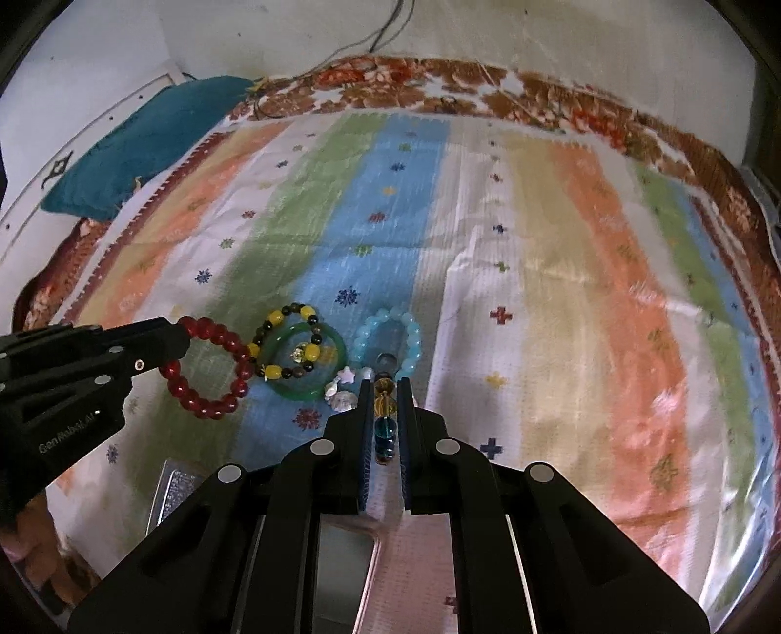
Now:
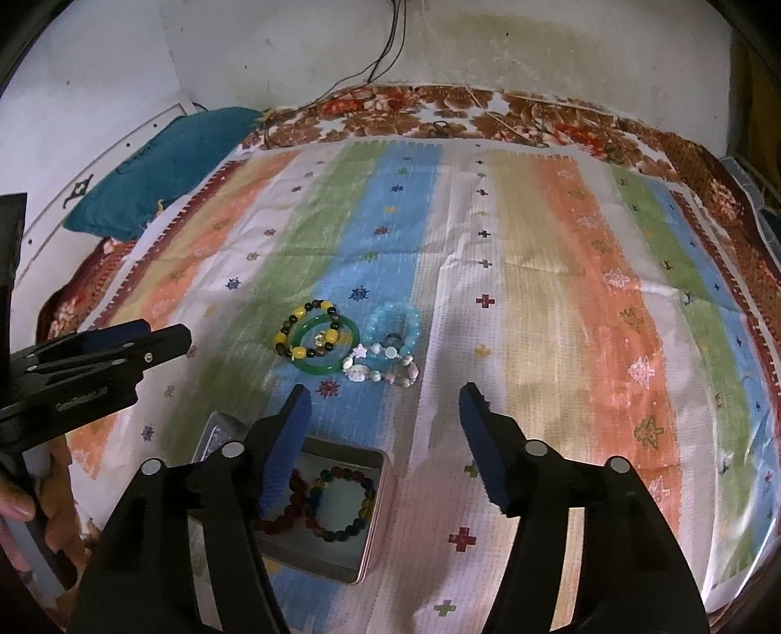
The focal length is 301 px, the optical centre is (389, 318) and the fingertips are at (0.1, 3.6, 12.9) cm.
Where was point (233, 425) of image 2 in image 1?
[195, 466]
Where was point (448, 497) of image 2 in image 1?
[446, 557]
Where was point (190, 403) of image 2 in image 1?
[153, 426]
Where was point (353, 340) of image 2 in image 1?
[338, 358]
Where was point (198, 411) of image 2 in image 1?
[161, 438]
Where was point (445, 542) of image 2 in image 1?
[441, 604]
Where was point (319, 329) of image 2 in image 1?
[298, 341]
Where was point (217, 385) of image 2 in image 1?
[179, 408]
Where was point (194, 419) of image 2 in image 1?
[157, 447]
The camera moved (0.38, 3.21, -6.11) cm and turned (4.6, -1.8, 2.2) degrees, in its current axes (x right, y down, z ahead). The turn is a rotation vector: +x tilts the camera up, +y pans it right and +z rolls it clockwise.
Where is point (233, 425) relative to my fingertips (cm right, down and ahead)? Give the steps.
In image 1: (195, 466)
Lens distortion: too large to triangulate
Estimated depth ≈ 20.7 cm
Right of the camera ≈ -12.5 cm
Down from the camera ≈ 8.6 cm
From the fingertips = (right, down, depth) − fingertips = (-12.5, 8.6, 20.7) − (0.1, 3.6, 12.9) = (-12.6, 5.0, 7.8) cm
Between the fingers? no
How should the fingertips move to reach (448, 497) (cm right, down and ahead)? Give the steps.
In image 1: (446, 557)
Lens distortion: too large to triangulate
Estimated depth ≈ 19.7 cm
Right of the camera ≈ 4.5 cm
Down from the camera ≈ 13.6 cm
From the fingertips = (right, down, depth) − fingertips = (4.5, 13.6, 19.7) − (0.1, 3.6, 12.9) = (4.4, 10.0, 6.8) cm
Between the fingers? no
